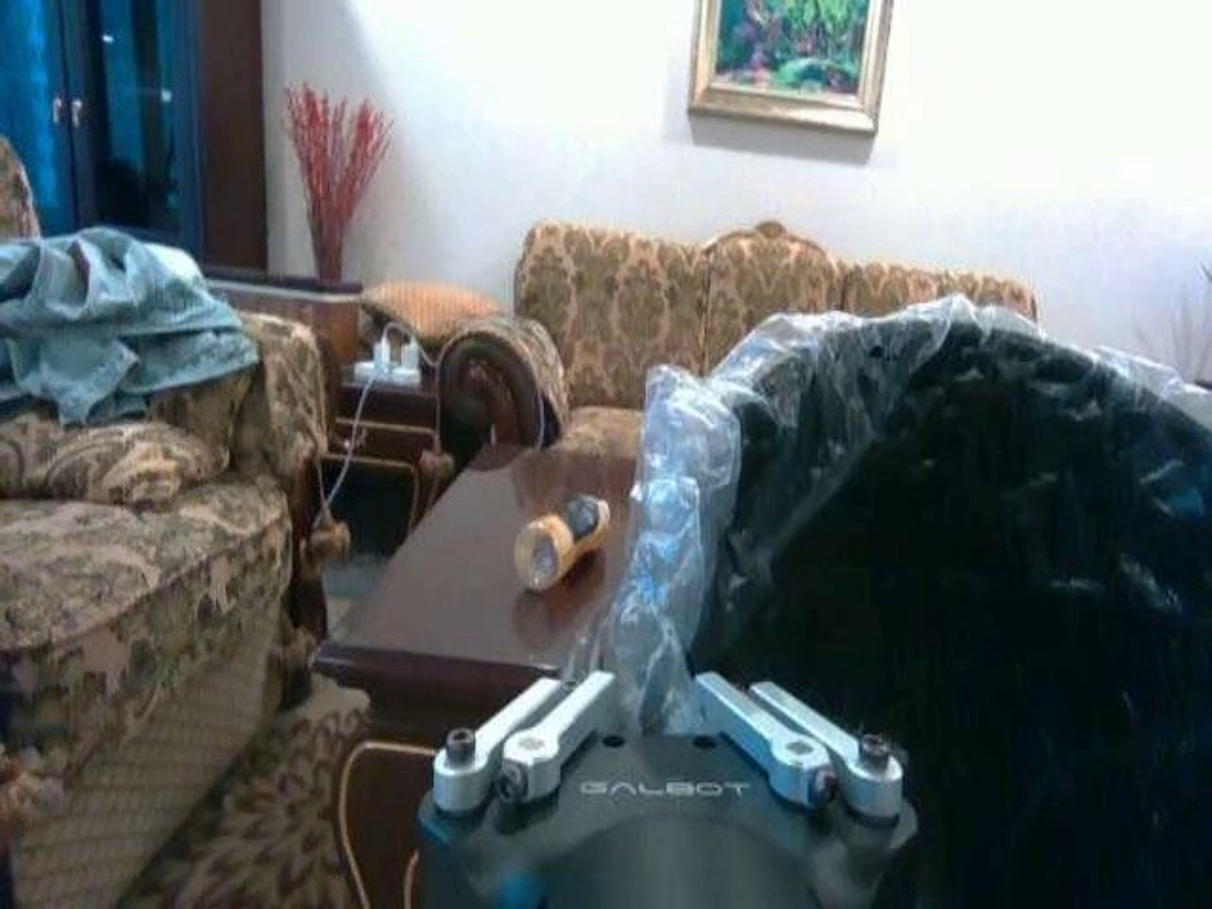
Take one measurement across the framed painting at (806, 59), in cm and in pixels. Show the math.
Physical size ≈ 78.0 cm
Opposite edges: (696, 48), (883, 67)
Size in pixels = √((883 - 696)² + (67 - 48)²) = 188 px
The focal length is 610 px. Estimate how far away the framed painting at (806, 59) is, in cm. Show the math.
Distance = focal length · physical size / size in pixels = 610 · 78.0 / 188 = 253.1 cm
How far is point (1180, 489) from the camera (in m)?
0.20
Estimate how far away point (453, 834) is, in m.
0.11
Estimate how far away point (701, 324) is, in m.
2.42
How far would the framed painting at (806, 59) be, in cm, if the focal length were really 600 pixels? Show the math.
Distance = focal length · physical size / size in pixels = 600 · 78.0 / 188 = 248.9 cm
